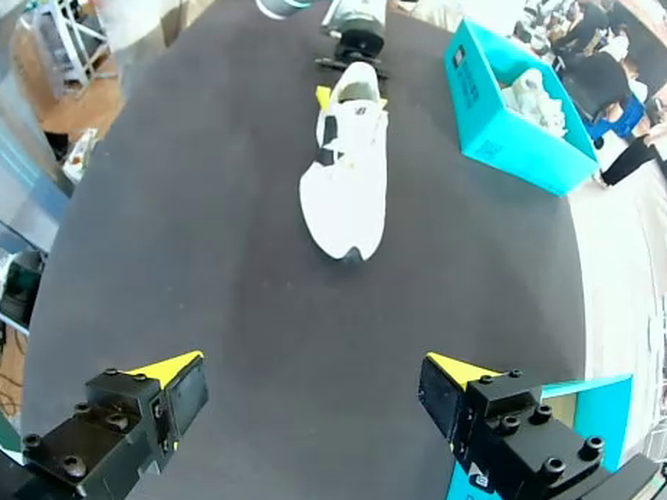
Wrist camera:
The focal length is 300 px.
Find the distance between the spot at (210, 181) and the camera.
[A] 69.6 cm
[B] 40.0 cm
B
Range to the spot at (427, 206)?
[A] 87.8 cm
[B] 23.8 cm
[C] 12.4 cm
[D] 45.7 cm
D
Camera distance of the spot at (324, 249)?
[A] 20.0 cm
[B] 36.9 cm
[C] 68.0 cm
B
